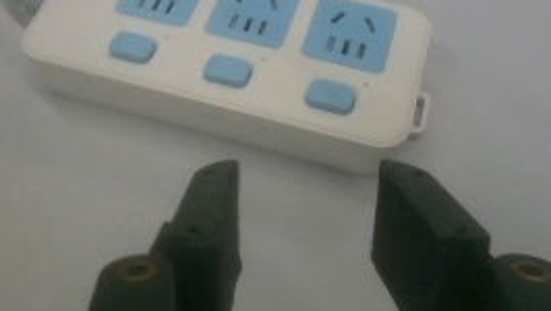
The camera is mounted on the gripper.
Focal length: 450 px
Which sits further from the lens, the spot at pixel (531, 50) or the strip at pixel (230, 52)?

The spot at pixel (531, 50) is further away.

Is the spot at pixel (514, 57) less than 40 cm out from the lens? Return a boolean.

true

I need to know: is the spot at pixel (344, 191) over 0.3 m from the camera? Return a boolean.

false

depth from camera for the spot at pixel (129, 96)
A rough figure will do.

19 cm or so.

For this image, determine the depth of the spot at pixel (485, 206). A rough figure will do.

Maybe 19 cm.

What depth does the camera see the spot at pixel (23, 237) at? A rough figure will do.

About 18 cm from the camera.

